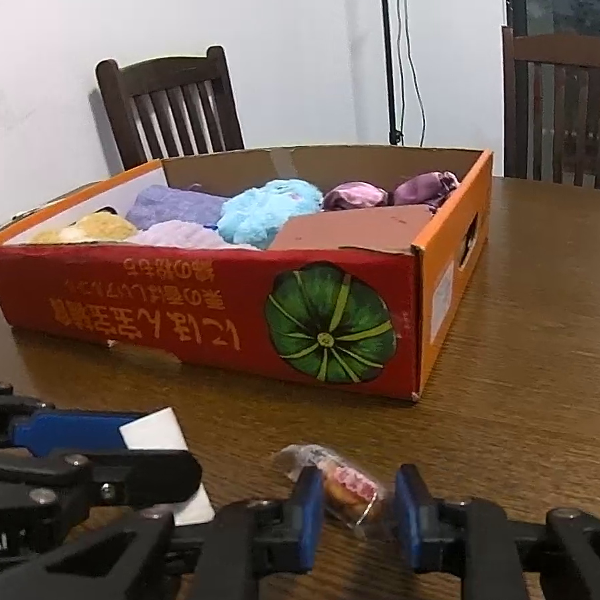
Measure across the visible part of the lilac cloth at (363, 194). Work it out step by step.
Actual span ~ 4.7 cm
Opposite edges: (323, 198), (387, 192)
Span in the image = sqrt((387 - 323)**2 + (198 - 192)**2) = 64 px
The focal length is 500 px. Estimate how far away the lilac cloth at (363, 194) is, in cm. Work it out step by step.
Distance = focal length * actual span / span in the image = 500 * 4.7 / 64 = 36.7 cm
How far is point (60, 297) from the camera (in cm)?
26.6
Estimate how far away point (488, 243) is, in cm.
36.6
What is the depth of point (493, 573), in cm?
7.0
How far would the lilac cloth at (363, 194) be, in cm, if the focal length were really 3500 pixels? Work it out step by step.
Distance = focal length * actual span / span in the image = 3500 * 4.7 / 64 = 257.0 cm
